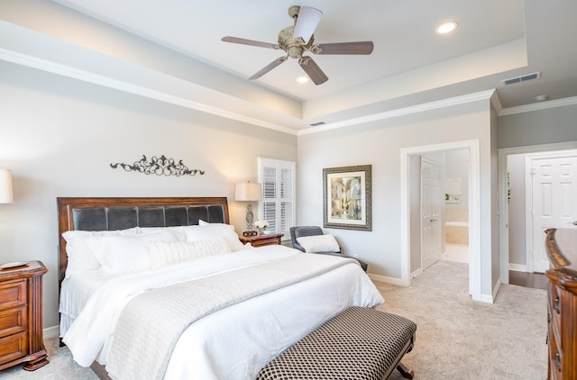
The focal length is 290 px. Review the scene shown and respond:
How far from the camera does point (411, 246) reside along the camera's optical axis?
4789mm

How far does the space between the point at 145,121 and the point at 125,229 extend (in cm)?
134

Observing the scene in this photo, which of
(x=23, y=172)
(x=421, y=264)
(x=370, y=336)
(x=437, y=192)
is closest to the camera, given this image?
(x=370, y=336)

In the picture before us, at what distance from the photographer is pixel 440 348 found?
2.66 metres

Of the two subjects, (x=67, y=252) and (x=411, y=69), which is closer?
(x=67, y=252)

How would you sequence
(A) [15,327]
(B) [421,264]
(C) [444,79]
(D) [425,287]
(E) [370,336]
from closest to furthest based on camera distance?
1. (E) [370,336]
2. (A) [15,327]
3. (C) [444,79]
4. (D) [425,287]
5. (B) [421,264]

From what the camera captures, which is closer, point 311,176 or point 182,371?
point 182,371

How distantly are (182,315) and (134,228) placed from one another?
6.34ft

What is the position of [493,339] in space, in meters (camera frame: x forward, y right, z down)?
(2.79, 1.97, 1.44)

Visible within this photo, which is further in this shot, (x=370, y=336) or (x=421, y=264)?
(x=421, y=264)

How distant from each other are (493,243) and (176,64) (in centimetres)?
461

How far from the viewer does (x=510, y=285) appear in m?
4.46

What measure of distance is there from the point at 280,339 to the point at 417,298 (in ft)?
9.29

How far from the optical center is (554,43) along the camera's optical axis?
257 cm

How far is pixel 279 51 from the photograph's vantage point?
3268 millimetres

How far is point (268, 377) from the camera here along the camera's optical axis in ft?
4.96

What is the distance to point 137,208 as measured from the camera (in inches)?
132

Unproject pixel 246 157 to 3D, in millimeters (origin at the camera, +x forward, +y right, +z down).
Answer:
(4777, -691, -542)

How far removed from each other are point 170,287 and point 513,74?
402 centimetres

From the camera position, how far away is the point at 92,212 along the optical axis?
9.89 ft

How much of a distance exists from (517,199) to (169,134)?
606cm

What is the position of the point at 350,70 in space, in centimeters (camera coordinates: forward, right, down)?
(375, 80, -154)

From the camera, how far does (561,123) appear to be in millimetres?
4027
